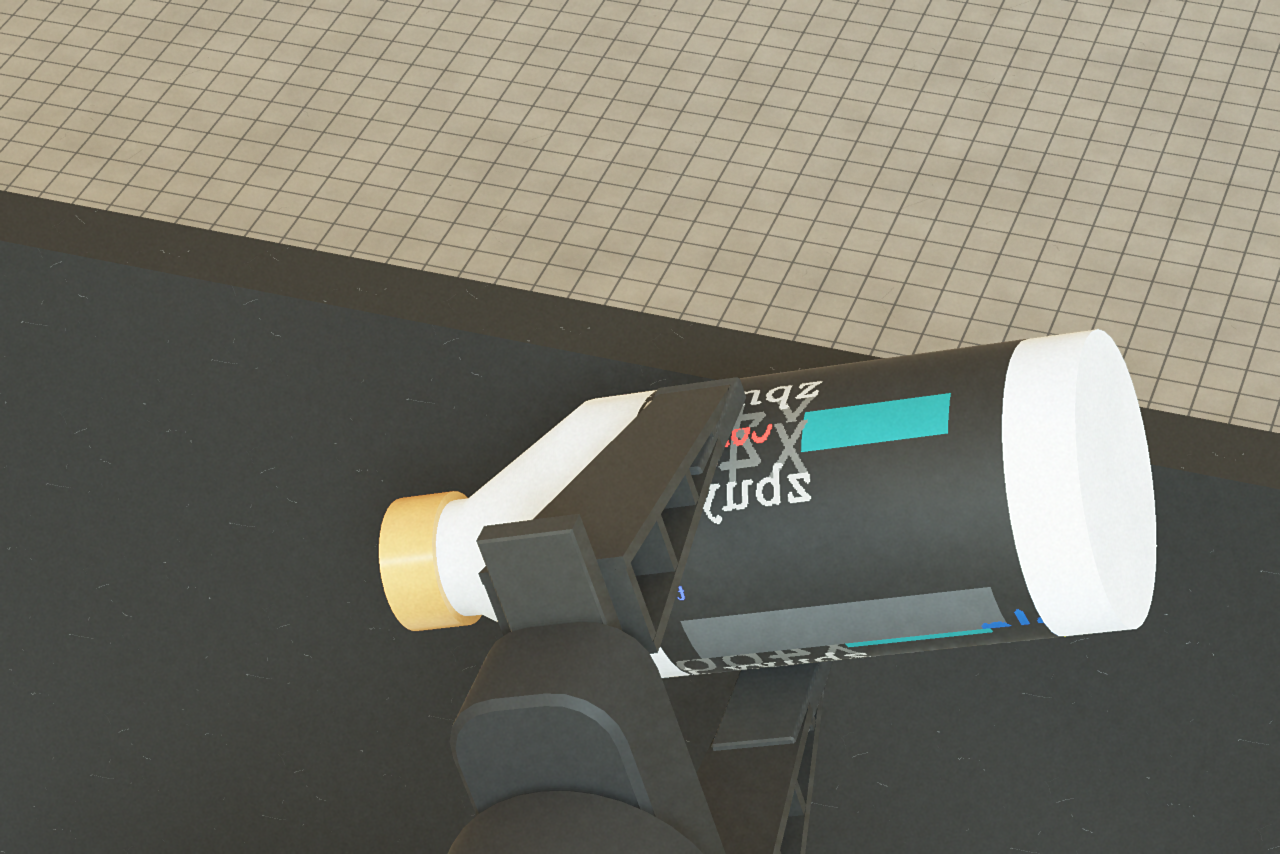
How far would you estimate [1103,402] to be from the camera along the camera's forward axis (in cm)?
69.6

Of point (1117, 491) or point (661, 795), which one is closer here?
point (661, 795)

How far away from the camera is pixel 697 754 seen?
856 mm

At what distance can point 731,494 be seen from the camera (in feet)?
2.288

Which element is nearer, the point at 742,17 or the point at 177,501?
the point at 177,501

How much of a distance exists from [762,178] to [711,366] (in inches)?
78.63

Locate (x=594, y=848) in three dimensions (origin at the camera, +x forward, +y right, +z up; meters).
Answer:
(0.596, -0.008, -0.074)

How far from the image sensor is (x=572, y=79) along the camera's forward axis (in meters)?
2.896

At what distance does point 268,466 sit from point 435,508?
11.1cm

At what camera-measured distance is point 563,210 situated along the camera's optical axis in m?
2.739

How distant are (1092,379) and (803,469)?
6.2 centimetres

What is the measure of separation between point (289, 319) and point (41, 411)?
3.35 inches

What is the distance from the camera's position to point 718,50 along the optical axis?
2.930m

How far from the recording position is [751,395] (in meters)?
0.711

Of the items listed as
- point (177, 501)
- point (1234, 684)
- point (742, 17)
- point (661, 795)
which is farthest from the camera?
point (742, 17)

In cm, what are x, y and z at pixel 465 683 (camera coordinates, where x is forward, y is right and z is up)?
(86.8, -4.5, -6.6)

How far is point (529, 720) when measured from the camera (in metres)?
0.607
